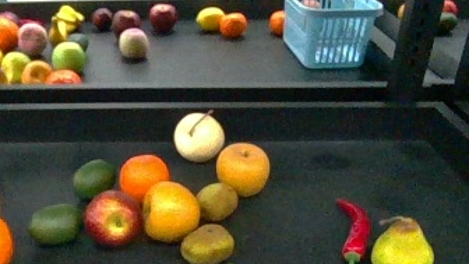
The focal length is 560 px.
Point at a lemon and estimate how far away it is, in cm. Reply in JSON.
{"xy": [211, 16], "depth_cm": 179.9}
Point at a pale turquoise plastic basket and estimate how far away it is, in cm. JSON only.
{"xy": [328, 34], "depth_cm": 142.9}
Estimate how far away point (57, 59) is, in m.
1.42
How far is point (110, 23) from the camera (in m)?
1.89
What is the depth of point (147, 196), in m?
0.80
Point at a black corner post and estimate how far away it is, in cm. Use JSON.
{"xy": [422, 9], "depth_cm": 101.0}
